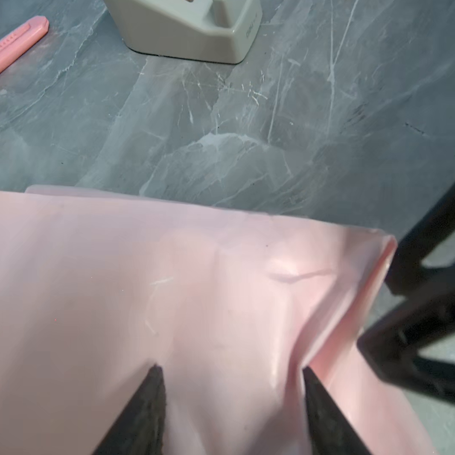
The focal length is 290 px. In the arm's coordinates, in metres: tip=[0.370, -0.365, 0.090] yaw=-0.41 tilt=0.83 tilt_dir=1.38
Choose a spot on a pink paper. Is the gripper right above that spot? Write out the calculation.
Pink paper: pixel (58, 289)
Spot straight below the gripper: (228, 385)
Error right in the image ≈ -0.066 m
Error up in the image ≈ 0.031 m
Image right, in the arm's axes = (cos(yaw), sin(yaw)) = (cos(-0.41), sin(-0.41)) = (0.917, -0.399)
Image up, in the arm's axes = (-sin(yaw), cos(yaw)) = (0.399, 0.917)
Move = error right × image right + error up × image up = -0.066 × (0.917, -0.399) + 0.031 × (0.399, 0.917) = (-0.048, 0.055) m
Target = tip + move = (0.370, -0.365) + (-0.048, 0.055) = (0.322, -0.310) m
Length of the move = √((-0.048)² + 0.055²) = 0.073 m
Lined up (within 0.02 m)? 0.073 ≥ 0.02, so no
